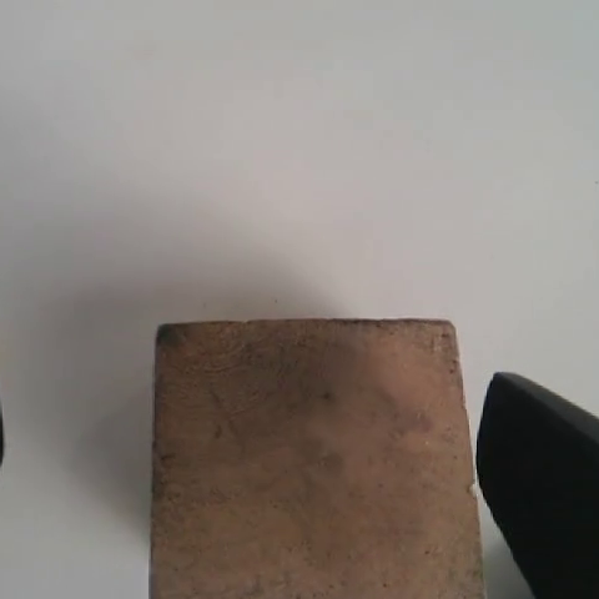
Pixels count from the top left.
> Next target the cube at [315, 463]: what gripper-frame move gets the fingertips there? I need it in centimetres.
1.9 cm to the right, 2.1 cm down, 2.3 cm forward
